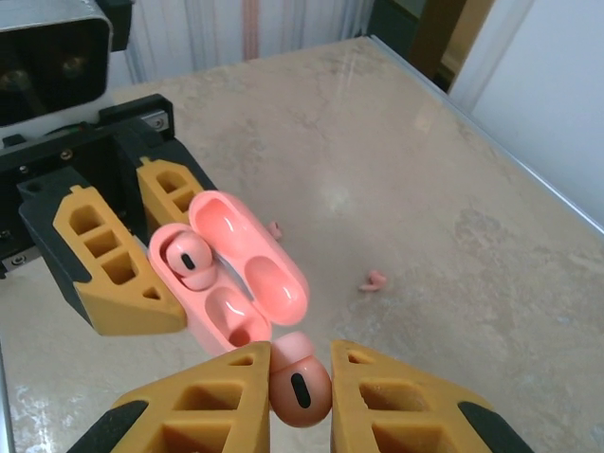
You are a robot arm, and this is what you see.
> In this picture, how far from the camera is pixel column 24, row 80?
around 0.113 metres
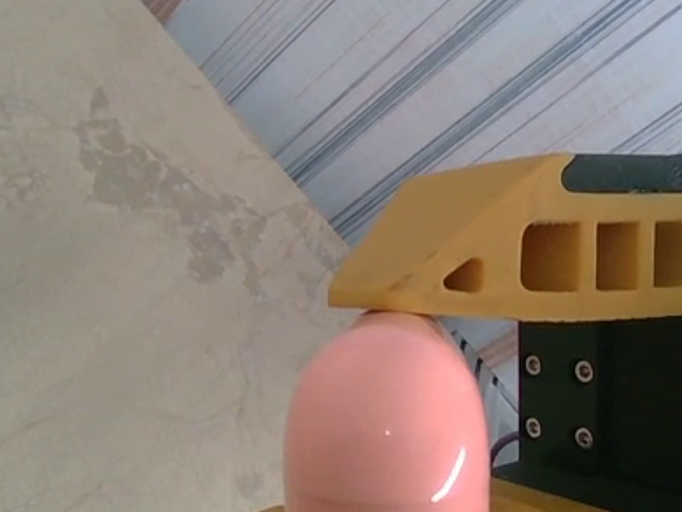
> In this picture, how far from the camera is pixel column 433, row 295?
around 0.094 metres
